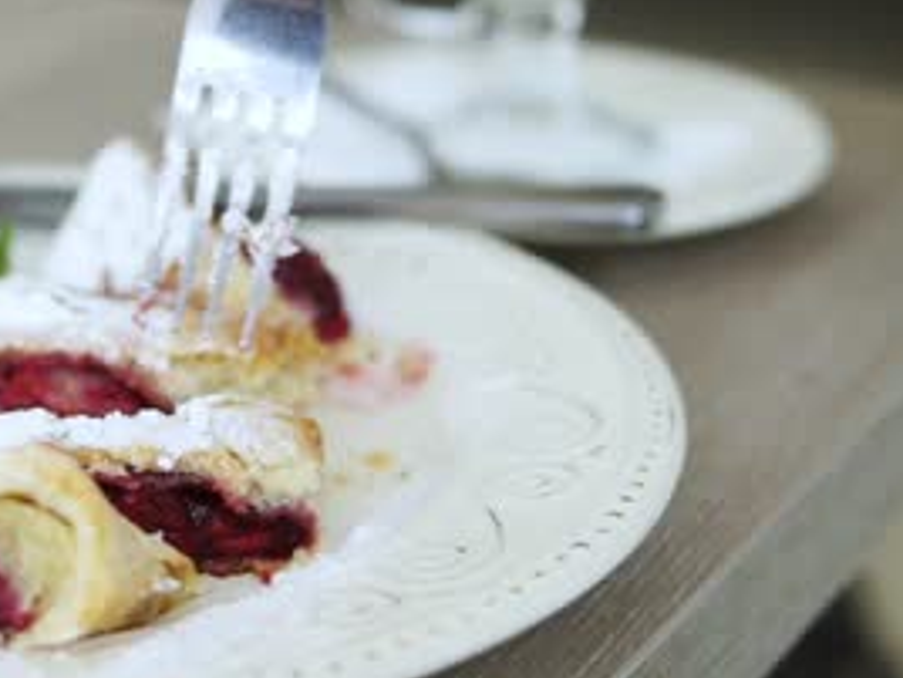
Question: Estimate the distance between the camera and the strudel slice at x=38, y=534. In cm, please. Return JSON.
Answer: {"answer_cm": 44.7}

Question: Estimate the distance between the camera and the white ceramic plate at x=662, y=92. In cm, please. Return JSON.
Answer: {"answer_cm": 74.6}

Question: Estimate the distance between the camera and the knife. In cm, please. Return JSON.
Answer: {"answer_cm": 61.0}

